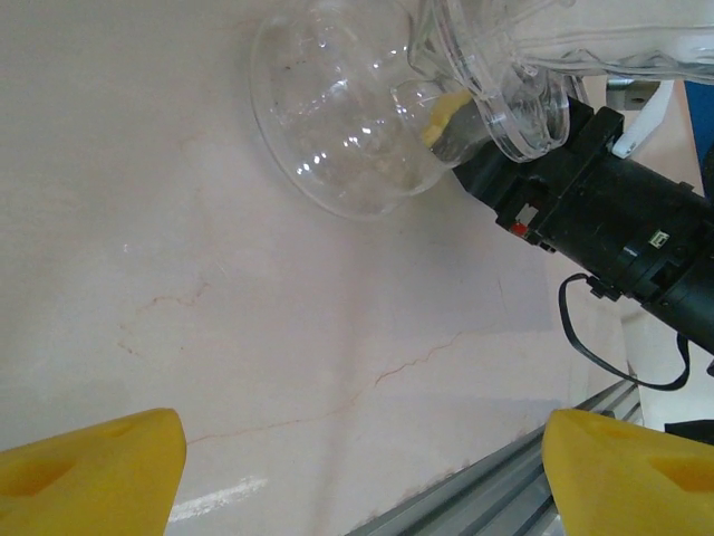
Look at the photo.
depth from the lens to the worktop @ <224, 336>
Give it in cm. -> 16.6
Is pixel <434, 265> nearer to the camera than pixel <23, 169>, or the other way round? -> pixel <23, 169>
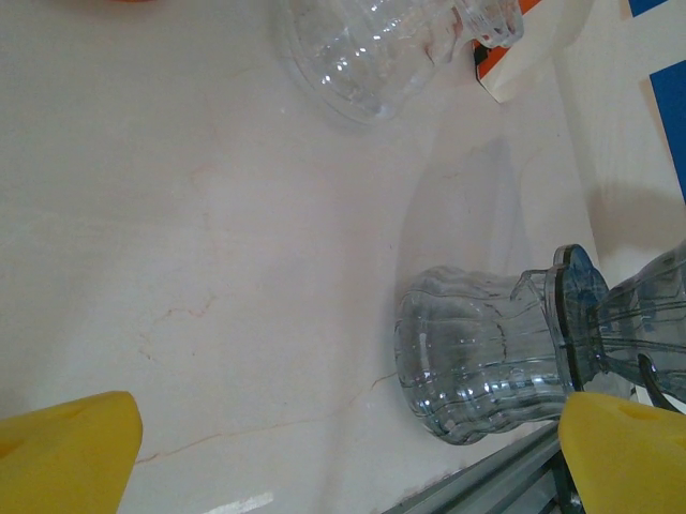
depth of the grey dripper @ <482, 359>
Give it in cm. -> 21.0
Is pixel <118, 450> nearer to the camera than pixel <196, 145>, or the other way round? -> pixel <118, 450>
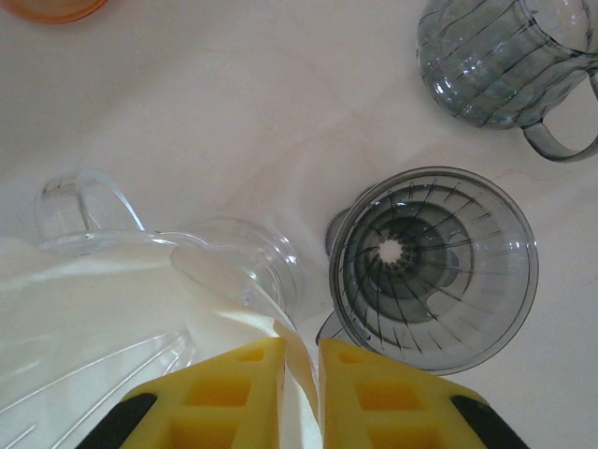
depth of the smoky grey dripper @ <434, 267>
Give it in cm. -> 23.9
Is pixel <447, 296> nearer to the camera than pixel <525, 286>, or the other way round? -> pixel <525, 286>
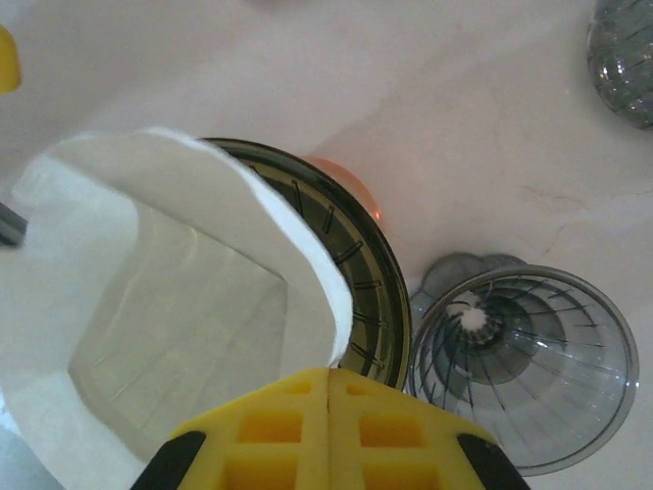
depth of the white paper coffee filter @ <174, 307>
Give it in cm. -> 11.3
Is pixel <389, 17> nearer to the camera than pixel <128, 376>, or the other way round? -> pixel <128, 376>
